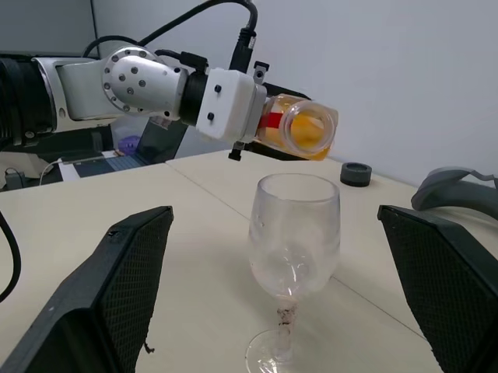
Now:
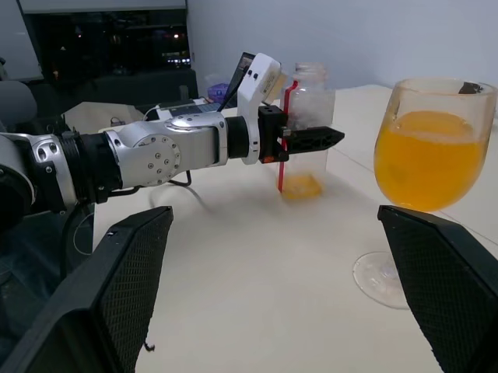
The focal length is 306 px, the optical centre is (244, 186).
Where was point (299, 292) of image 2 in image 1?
out of view
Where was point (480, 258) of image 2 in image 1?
on the gripper
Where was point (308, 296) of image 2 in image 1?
out of view
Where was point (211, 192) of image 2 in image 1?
hidden
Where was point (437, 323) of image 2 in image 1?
on the gripper
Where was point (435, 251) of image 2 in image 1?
on the gripper
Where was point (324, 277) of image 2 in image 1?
[216, 369]
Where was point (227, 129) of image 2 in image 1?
moved
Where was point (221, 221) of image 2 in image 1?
hidden
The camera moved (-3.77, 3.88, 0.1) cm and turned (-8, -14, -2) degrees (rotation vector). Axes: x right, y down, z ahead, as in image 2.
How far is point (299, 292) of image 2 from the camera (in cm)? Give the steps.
Same point in image 1: out of view, so can't triangulate
Depth by eye ≈ 27.7 cm
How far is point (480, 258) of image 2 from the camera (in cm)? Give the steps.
Same point in image 1: it moves with the camera, so can't triangulate
Depth by eye ≈ 6.5 cm
